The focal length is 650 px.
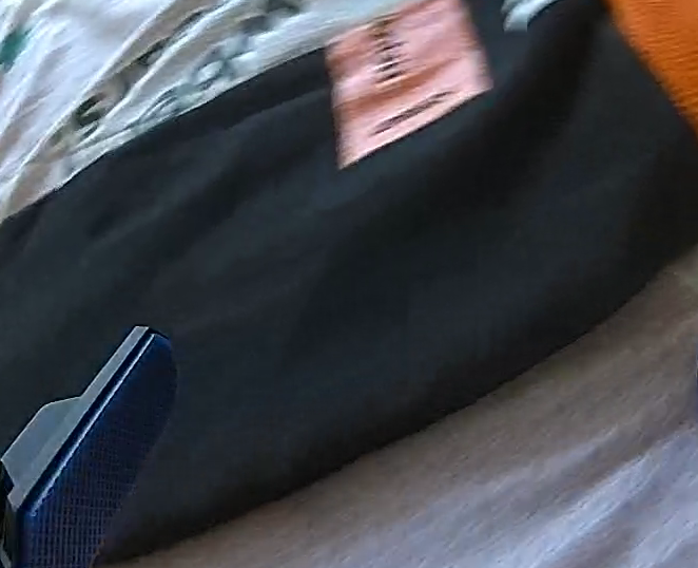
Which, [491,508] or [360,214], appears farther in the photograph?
[360,214]

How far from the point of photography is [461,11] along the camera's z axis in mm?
169

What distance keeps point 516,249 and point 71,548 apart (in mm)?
98

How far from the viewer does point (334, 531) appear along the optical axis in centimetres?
12.9

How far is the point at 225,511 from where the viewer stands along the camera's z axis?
0.140 metres

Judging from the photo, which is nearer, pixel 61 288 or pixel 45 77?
pixel 61 288

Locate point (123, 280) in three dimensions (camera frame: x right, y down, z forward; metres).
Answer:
(-0.067, 0.001, 0.185)

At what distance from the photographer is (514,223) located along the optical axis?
0.430ft

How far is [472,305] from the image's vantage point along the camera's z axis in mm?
129

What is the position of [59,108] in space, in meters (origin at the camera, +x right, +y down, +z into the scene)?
(-0.129, -0.070, 0.256)

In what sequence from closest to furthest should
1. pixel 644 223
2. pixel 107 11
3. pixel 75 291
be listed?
pixel 644 223 < pixel 75 291 < pixel 107 11

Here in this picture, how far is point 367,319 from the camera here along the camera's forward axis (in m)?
0.141

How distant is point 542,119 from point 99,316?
13.6cm

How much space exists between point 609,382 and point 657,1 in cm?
8.6

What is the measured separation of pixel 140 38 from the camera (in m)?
0.245

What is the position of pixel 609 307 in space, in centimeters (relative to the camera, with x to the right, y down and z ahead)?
(5.0, 0.6, 11.8)

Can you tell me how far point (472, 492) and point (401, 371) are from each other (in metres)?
0.029

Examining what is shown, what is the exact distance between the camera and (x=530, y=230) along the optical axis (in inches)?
5.03

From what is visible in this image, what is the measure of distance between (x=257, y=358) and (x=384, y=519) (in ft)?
0.157

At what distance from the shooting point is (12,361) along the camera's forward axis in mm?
199

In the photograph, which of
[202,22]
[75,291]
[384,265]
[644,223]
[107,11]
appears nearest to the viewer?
[644,223]

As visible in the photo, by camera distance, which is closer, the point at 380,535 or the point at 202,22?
the point at 380,535

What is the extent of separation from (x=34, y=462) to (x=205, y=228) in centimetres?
10.8
